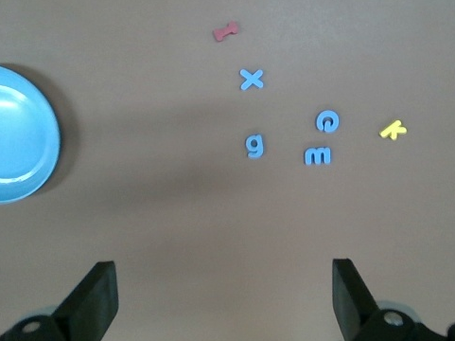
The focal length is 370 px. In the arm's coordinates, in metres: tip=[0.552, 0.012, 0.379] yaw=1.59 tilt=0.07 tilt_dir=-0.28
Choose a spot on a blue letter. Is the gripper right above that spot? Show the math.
Blue letter: pixel (254, 145)
Where the gripper would land: (244, 127)
Offset right in the image ≈ 0.013 m
Offset up in the image ≈ -0.026 m
Image right, in the arm's axes = (cos(yaw), sin(yaw)) = (cos(1.59), sin(1.59)) = (-0.019, 1.000)
Image up, in the arm's axes = (-sin(yaw), cos(yaw)) = (-1.000, -0.019)
Move = offset right · image right + offset up · image up = 0.013 · (-0.019, 1.000) + (-0.026) · (-1.000, -0.019) = (0.026, 0.013) m
Goal = tip + move = (0.552, 0.012) + (0.026, 0.013) = (0.578, 0.025) m
Length of the move = √(0.026² + 0.013²) = 0.029 m
Lined up (within 0.02 m)? 0.029 ≥ 0.02, so no
